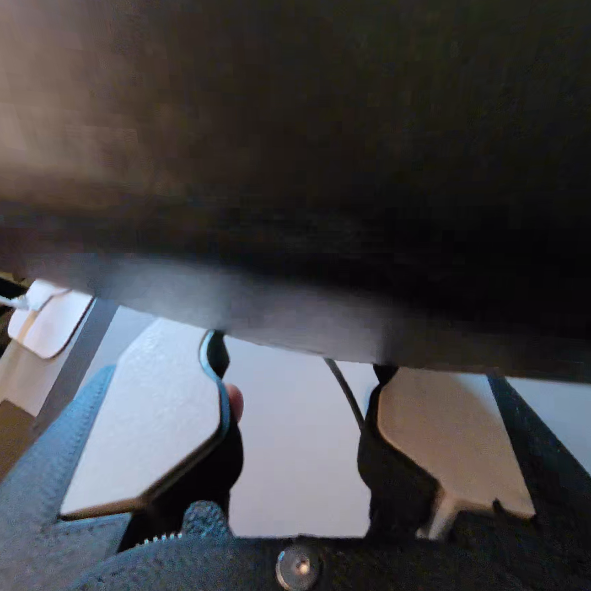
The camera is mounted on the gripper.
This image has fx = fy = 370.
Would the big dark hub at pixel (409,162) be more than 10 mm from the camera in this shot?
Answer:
Yes
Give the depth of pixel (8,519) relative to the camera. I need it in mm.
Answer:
57 mm
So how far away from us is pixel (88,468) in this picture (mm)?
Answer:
65 mm
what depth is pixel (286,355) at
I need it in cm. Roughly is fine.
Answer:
26 cm
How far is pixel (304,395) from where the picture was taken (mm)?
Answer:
241 mm
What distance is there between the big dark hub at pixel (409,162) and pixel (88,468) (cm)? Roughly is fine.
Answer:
7 cm
